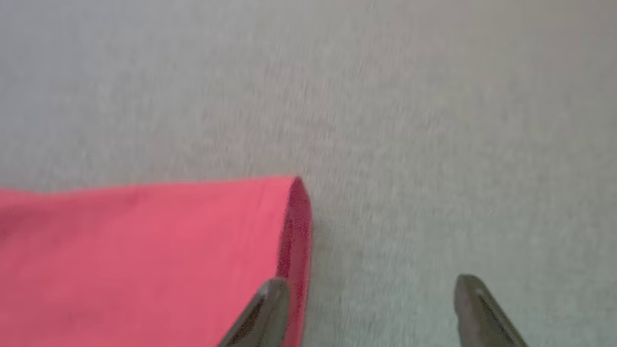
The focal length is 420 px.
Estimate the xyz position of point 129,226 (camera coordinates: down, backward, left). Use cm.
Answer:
(2.2, -17.5, 7.1)

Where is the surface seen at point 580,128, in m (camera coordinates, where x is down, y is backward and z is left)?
(-0.026, -0.214, -0.145)

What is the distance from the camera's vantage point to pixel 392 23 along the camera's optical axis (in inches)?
11.07

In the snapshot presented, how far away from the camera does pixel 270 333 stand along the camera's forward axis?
8.8cm

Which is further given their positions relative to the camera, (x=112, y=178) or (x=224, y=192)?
(x=112, y=178)

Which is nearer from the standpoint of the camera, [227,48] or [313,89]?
[313,89]

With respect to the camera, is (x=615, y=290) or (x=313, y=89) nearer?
(x=615, y=290)

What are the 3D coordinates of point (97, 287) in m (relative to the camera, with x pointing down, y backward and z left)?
(0.043, -0.161, 0.079)

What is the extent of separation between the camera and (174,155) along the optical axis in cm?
22.0

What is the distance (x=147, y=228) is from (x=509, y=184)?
0.536ft

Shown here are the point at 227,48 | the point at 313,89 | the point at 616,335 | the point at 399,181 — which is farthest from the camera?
the point at 227,48

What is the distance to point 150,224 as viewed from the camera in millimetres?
174

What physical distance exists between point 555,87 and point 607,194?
0.076 meters

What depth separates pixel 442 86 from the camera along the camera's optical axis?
0.784 feet

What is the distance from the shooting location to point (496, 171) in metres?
0.200

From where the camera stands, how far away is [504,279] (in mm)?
165

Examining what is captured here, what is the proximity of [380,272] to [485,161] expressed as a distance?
82 millimetres

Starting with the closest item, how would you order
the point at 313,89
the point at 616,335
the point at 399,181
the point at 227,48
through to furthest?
the point at 616,335
the point at 399,181
the point at 313,89
the point at 227,48

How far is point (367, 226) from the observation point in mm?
187

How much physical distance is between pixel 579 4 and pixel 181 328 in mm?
328

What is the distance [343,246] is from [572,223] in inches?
4.24

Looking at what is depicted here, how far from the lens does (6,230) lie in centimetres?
17.9

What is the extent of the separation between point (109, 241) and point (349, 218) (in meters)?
0.098
